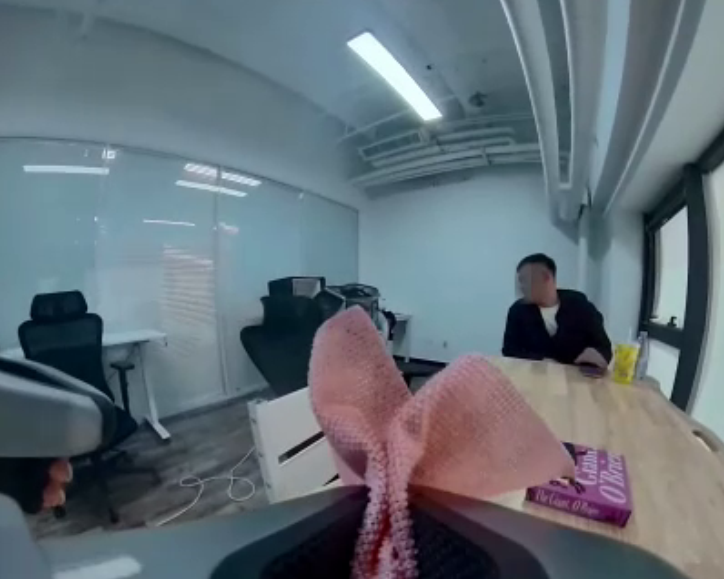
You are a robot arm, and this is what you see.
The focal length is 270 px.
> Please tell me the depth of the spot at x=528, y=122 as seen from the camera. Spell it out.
Nine feet
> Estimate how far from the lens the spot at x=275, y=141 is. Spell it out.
Ten feet
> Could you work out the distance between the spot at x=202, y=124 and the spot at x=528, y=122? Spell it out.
Eleven feet
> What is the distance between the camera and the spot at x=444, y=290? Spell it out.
Twelve feet
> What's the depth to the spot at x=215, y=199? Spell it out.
Nine feet
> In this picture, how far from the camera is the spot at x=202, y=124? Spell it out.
Eight feet
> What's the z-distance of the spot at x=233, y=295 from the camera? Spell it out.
Nine feet
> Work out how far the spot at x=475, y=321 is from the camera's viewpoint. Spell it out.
Eleven feet
